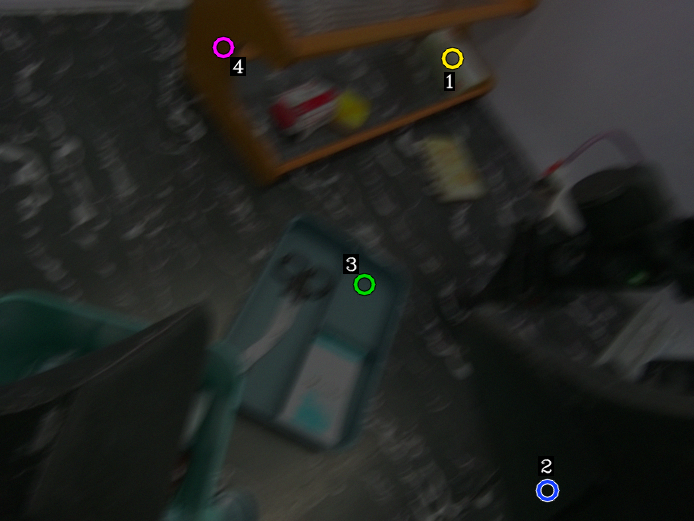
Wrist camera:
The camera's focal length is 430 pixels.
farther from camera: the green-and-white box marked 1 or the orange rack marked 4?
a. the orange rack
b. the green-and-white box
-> b.
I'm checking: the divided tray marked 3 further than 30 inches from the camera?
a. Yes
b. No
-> b.
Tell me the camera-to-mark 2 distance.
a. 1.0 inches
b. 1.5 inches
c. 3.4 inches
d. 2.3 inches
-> c.
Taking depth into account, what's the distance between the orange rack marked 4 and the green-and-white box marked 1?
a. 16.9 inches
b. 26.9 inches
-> a.
